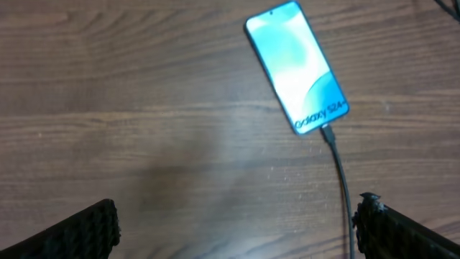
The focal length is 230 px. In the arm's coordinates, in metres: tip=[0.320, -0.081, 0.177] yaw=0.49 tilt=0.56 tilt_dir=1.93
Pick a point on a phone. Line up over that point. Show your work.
Phone: pixel (299, 72)
Going straight down, the gripper lands at: (216, 172)
Offset right in the image ≈ 0.099 m
Offset up in the image ≈ 0.123 m
Image right, in the arm's axes = (cos(yaw), sin(yaw)) = (cos(0.49), sin(0.49)) = (0.882, 0.471)
Image up, in the arm's axes = (-sin(yaw), cos(yaw)) = (-0.471, 0.882)
Move = offset right × image right + offset up × image up = 0.099 × (0.882, 0.471) + 0.123 × (-0.471, 0.882) = (0.029, 0.155) m
New position = tip + move = (0.320, -0.081) + (0.029, 0.155) = (0.349, 0.074) m
Length of the move = √(0.029² + 0.155²) = 0.158 m
Lined up before moving (within 0.02 m)? 0.158 ≥ 0.02, so no
